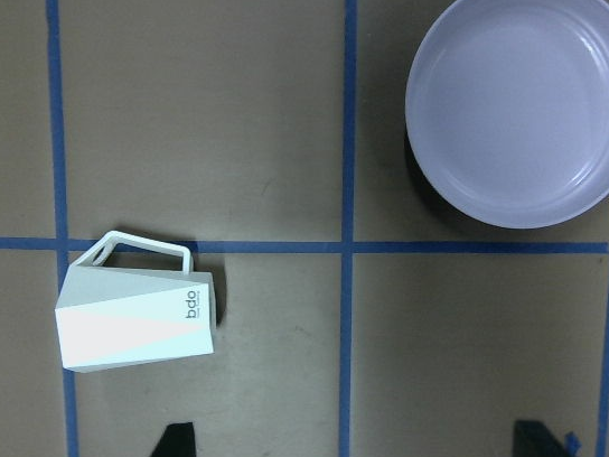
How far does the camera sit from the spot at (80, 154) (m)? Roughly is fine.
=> ~0.43 meters
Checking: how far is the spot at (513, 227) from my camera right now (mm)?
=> ~421 millimeters
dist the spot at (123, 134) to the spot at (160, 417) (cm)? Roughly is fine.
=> ~25 centimeters
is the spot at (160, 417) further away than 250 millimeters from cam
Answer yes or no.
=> yes
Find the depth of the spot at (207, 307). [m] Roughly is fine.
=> ~0.39 meters
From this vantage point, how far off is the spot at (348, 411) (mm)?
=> ~463 millimeters
